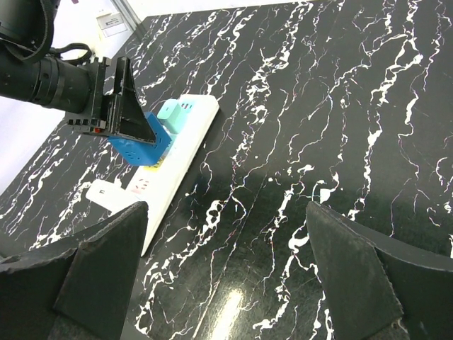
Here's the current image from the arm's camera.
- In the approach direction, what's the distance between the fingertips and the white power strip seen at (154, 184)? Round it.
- 19 cm
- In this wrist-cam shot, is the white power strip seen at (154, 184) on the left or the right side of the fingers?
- left
